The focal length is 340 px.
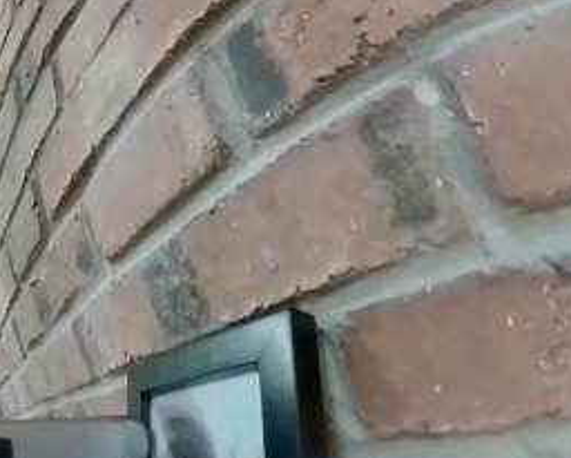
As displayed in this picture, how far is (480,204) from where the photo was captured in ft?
0.273

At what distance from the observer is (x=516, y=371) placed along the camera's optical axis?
0.074 meters

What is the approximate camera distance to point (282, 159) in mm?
117

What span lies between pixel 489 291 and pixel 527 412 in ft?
0.120

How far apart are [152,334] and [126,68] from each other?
0.441 feet

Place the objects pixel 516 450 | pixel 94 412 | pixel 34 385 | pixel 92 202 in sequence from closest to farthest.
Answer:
pixel 516 450 < pixel 92 202 < pixel 94 412 < pixel 34 385

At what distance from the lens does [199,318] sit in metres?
0.140

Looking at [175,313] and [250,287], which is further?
[175,313]

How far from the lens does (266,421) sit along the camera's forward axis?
9.8cm

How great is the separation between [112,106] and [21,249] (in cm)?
19.4

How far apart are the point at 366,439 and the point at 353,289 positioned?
0.174 ft

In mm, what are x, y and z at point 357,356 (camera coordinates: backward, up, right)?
(-100, -40, 23)

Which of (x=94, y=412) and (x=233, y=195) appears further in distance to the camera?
(x=94, y=412)

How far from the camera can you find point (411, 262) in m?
0.093

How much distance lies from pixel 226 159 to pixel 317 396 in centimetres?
9.1

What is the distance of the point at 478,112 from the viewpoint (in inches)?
3.31

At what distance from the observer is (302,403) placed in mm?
96

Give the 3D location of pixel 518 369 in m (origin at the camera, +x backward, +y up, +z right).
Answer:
(-0.074, -0.034, 0.064)

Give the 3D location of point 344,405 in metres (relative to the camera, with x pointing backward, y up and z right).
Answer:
(-0.103, -0.059, 0.021)

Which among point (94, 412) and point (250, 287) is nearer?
point (250, 287)

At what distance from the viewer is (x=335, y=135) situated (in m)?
0.106

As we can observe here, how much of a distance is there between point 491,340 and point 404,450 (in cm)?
4.7

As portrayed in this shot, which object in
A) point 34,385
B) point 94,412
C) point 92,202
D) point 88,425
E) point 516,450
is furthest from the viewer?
point 34,385
